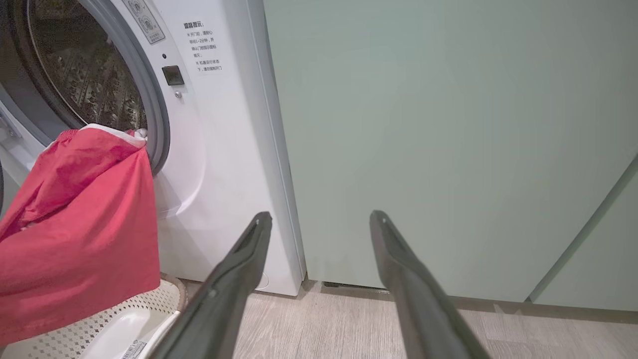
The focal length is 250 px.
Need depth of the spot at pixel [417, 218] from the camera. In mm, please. 374
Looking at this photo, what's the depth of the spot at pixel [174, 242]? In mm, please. 519
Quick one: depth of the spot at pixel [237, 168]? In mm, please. 357
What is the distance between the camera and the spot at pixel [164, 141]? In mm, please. 378
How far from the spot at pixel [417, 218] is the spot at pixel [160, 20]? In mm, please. 419
